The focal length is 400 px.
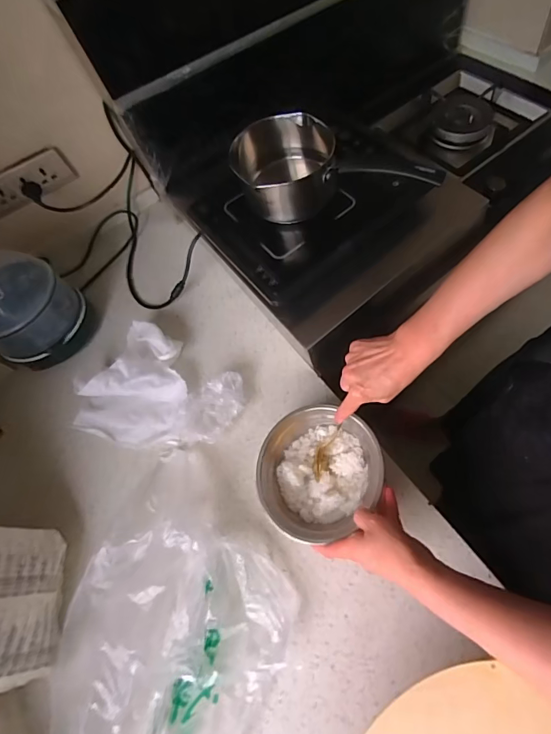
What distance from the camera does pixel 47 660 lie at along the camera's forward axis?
59.4 cm

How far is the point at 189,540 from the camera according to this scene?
0.553 metres

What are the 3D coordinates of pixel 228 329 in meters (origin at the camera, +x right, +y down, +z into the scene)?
(-0.079, -0.079, 0.750)

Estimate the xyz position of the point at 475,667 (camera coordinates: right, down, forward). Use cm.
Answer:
(19.5, 27.7, 42.3)

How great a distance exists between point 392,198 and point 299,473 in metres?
0.457

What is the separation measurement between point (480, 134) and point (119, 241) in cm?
86.8

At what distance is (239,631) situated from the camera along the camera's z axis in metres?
0.554

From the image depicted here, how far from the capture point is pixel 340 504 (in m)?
0.576

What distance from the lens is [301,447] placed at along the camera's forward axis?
2.050 ft

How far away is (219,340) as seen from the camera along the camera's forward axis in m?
0.749

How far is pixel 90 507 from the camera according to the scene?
0.687 metres

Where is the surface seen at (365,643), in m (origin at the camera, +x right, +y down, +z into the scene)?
(0.116, 0.321, 0.548)

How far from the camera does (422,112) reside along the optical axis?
0.921 metres

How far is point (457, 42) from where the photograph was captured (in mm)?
981

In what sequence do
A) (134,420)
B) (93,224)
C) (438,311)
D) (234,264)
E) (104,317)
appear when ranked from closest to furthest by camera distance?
(438,311), (234,264), (134,420), (104,317), (93,224)

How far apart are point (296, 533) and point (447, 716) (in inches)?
8.78

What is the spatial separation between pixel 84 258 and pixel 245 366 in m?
0.481

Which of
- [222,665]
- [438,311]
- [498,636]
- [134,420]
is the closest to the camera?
[498,636]

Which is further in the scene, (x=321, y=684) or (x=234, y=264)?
(x=234, y=264)

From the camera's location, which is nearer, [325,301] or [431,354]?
[431,354]

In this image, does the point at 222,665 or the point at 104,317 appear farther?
the point at 104,317

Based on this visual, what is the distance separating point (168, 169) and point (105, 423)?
48.7 centimetres

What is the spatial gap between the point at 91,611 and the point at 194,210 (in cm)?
59.4
